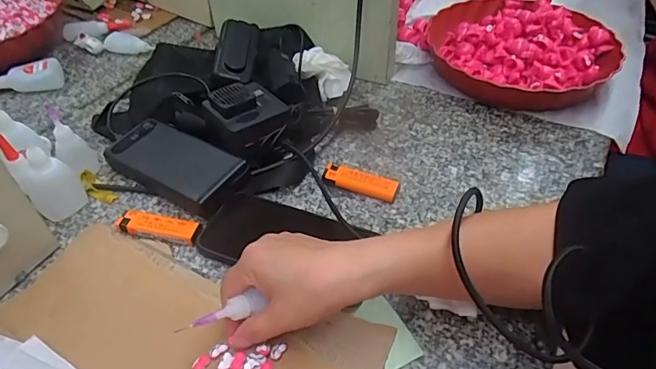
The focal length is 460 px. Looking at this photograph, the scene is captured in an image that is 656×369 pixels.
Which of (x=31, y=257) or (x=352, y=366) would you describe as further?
(x=31, y=257)

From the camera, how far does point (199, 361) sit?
0.35m

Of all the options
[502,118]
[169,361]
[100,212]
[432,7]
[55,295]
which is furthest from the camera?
[432,7]

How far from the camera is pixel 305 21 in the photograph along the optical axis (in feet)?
2.10

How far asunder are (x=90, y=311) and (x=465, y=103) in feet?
1.58

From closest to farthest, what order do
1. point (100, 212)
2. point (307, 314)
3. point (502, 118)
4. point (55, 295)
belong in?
point (307, 314), point (55, 295), point (100, 212), point (502, 118)

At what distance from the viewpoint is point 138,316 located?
384 millimetres

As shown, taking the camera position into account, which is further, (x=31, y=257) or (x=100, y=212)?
(x=100, y=212)

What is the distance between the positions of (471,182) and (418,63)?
0.23 m

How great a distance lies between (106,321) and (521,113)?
0.51m

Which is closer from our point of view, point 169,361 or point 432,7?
point 169,361

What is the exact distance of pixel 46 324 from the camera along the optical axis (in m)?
0.38

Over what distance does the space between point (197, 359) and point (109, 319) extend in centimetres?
9.3

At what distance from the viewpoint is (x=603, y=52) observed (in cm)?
62.6

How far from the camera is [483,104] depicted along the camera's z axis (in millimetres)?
594

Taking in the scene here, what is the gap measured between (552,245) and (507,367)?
0.10 m

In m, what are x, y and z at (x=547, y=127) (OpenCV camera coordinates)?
(0.265, -0.069, 0.559)

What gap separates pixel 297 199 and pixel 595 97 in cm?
41.4

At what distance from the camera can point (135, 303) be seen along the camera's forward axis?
1.293 ft

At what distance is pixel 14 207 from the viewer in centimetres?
38.7

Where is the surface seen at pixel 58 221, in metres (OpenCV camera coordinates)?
(-0.271, 0.037, 0.467)

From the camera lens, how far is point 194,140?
1.656 feet

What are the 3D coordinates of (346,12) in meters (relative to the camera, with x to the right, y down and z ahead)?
(0.024, -0.221, 0.596)
